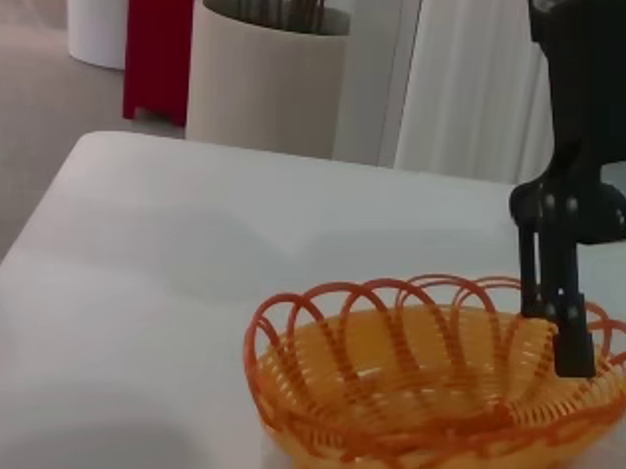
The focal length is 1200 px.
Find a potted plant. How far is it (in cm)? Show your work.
Pixel: (267, 62)
Edges: (195, 9), (348, 21)
Span in pixels = √((348 − 195)² + (21 − 9)²) = 153 px
Actual span ≈ 28.3 cm
Depth = focal length × actual span / span in pixels = 1200 × 28.3 / 153 = 222.0 cm
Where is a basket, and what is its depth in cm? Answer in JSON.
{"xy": [408, 394], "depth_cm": 52.3}
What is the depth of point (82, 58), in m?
3.484
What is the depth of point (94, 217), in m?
0.664
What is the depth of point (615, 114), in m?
0.450
